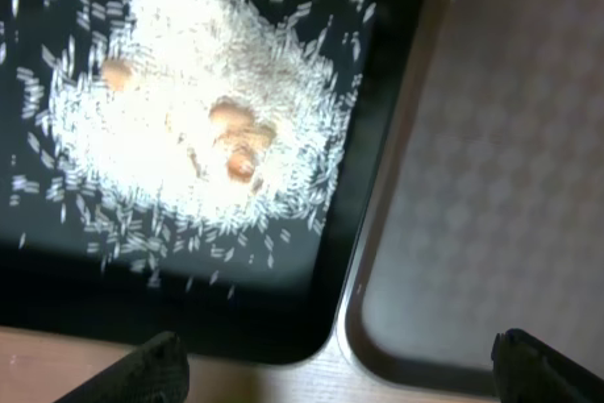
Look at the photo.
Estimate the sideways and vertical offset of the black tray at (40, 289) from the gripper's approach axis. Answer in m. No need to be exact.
0.15 m to the left, then 0.06 m down
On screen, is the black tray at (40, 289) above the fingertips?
yes
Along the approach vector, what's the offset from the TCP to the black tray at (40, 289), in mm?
98 mm
